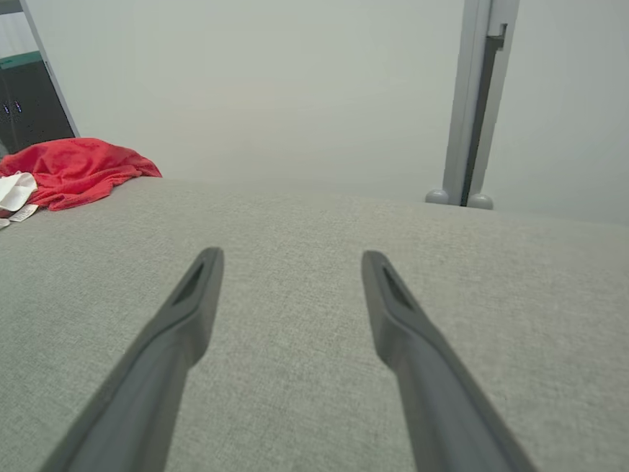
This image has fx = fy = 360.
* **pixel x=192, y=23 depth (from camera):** 67.0 centimetres
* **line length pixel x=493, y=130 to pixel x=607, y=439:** 50.8 centimetres
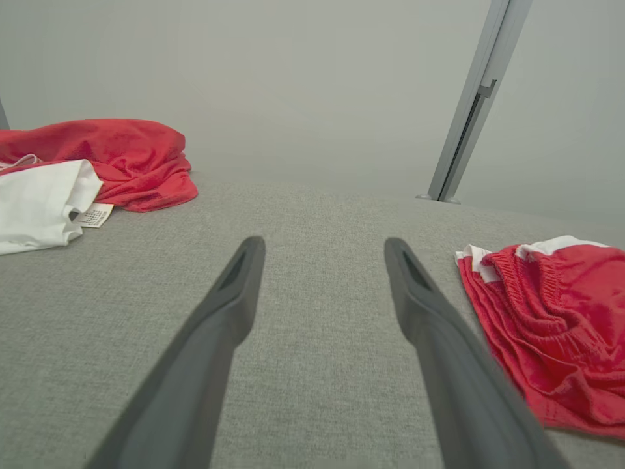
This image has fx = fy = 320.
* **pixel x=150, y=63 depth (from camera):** 63.3 centimetres
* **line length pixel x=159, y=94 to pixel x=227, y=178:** 38.1 centimetres
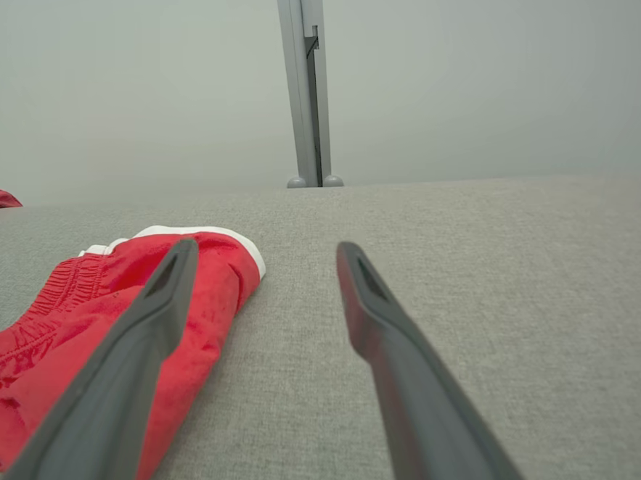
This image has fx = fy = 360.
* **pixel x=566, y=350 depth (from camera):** 20.4 centimetres
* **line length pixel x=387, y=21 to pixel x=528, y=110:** 26.8 centimetres
